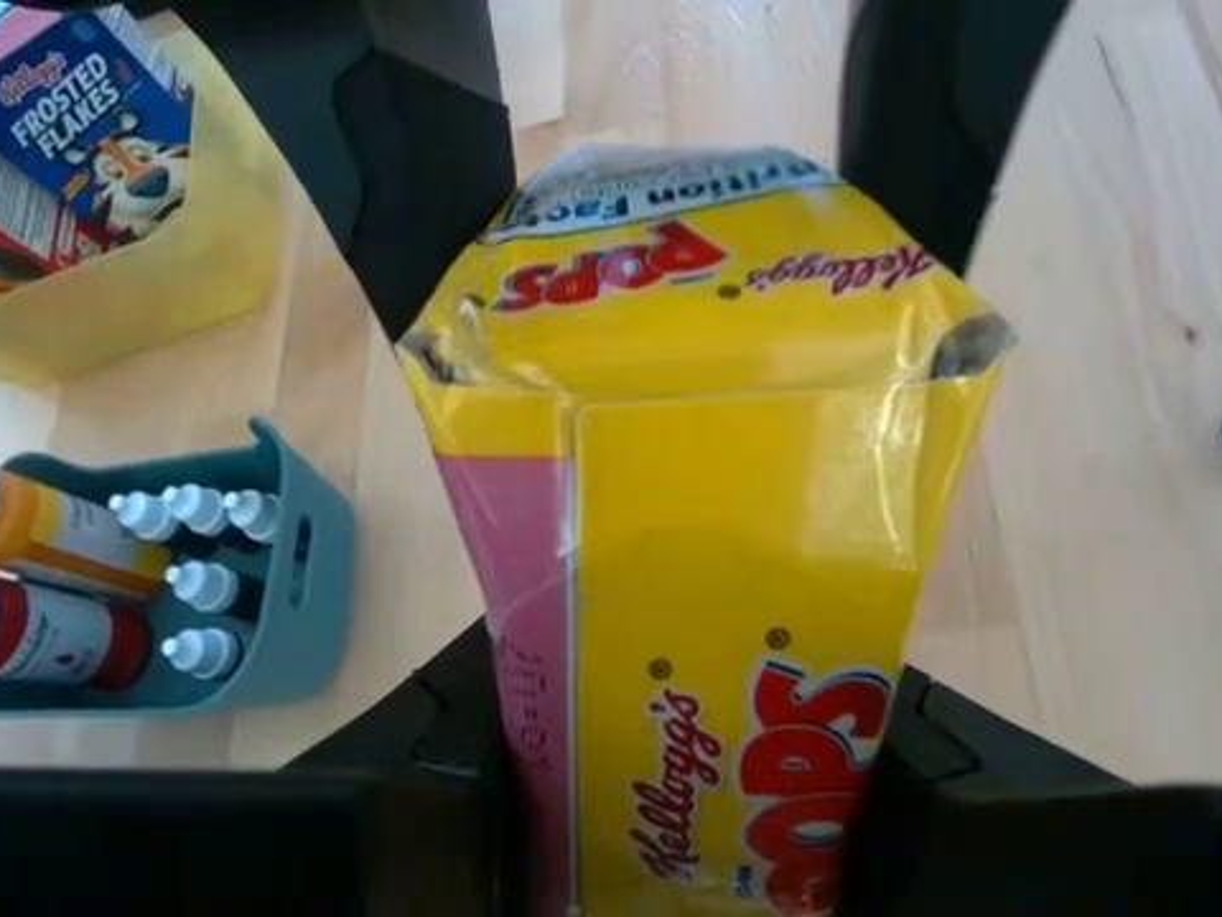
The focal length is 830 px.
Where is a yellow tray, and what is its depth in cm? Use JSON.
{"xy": [187, 278], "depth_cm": 37.5}
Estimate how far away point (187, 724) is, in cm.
32.9
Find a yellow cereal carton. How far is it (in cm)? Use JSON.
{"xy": [701, 355], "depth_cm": 5.6}
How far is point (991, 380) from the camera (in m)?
0.06
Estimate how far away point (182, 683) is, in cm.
33.0
